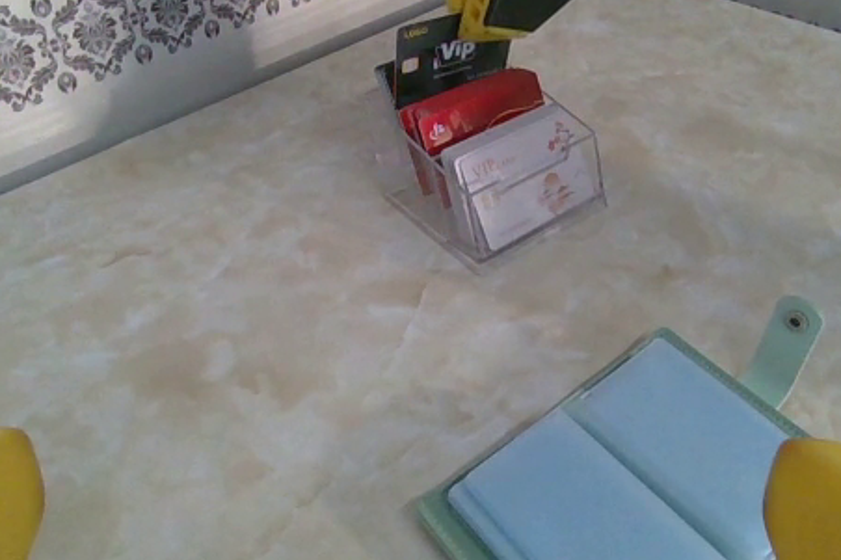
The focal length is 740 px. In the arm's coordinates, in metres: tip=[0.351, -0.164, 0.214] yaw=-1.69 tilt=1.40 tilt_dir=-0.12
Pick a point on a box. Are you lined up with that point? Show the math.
Box: pixel (508, 172)
Where the gripper would land if lowered straight down: below the image
Offset right in the image ≈ 0.060 m
Offset up in the image ≈ 0.294 m
Image right, in the arm's axes = (cos(yaw), sin(yaw)) = (cos(-1.69), sin(-1.69)) = (-0.119, -0.993)
Image up, in the arm's axes = (-sin(yaw), cos(yaw)) = (0.993, -0.119)
Move = offset right · image right + offset up · image up = 0.060 · (-0.119, -0.993) + 0.294 · (0.993, -0.119) = (0.285, -0.095) m
Target = tip + move = (0.351, -0.164) + (0.285, -0.095) = (0.636, -0.259) m
Length of the move = √(0.285² + (-0.095)²) = 0.300 m
Lined up (within 0.02 m)? 0.300 ≥ 0.02, so no
